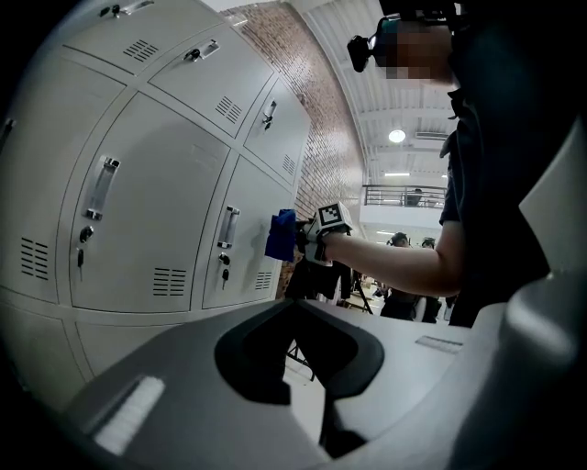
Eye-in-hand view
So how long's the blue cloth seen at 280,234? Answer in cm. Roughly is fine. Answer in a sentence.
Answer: The longest visible dimension of the blue cloth seen at 280,234 is 16 centimeters.
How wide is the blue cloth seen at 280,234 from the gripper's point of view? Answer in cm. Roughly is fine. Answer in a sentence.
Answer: The blue cloth seen at 280,234 has a width of 8 centimeters.
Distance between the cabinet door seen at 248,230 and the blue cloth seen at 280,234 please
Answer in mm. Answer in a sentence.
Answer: As the crow flies, the cabinet door seen at 248,230 to the blue cloth seen at 280,234 is 96 millimeters.
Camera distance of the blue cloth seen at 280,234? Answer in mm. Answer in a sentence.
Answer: The camera is separated from the blue cloth seen at 280,234 by 418 millimeters.
